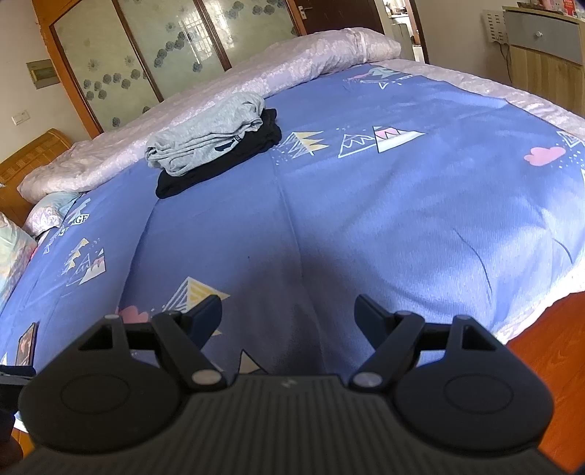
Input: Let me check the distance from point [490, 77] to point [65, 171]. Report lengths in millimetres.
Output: 2312
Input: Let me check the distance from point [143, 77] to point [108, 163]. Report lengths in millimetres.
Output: 1451
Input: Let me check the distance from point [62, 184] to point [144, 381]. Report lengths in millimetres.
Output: 1265
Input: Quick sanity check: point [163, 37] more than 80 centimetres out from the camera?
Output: yep
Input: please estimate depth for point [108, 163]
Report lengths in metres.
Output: 0.83
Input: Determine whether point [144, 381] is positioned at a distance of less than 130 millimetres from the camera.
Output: yep
